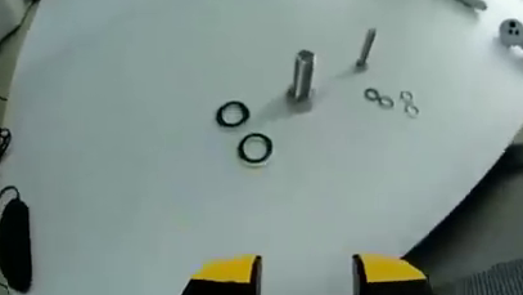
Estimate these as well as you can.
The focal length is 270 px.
Question: Depth of the washer near (247,159) from the viewer?
1: 16 cm
2: 26 cm
Answer: 2

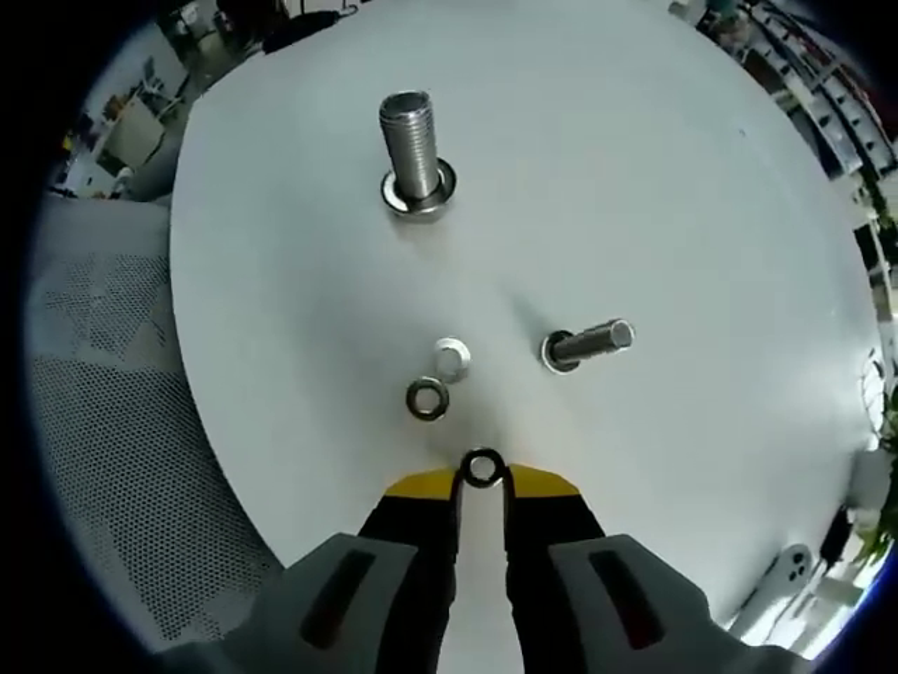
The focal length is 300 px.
Question: Depth of the small metal washer near (425,382) from the viewer?
1: 13 cm
2: 19 cm
3: 9 cm
Answer: 1

